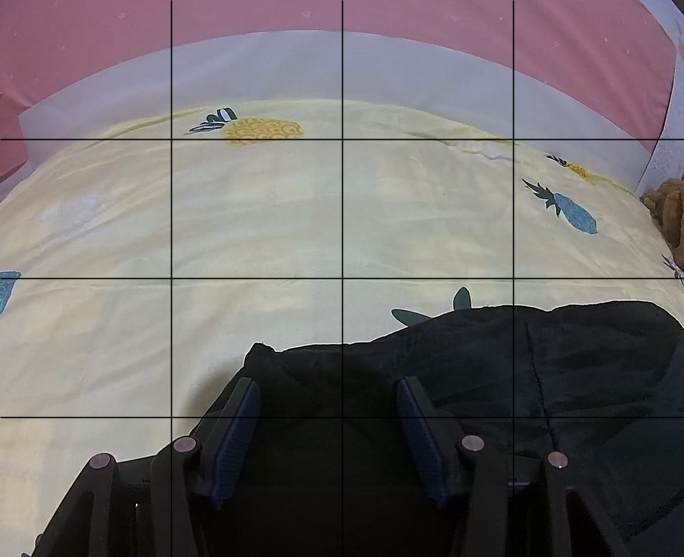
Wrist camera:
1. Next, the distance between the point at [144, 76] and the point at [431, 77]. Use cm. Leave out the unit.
51.5
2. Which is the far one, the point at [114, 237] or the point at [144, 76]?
point at [144, 76]
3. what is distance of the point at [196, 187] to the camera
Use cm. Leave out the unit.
28.8
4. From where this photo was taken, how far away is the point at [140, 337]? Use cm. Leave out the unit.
16.5
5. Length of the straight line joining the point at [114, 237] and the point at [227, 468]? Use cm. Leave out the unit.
25.5
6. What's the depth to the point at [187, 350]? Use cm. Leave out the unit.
16.6
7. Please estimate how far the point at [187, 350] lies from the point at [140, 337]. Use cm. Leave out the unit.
3.7
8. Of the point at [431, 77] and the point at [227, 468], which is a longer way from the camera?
point at [431, 77]
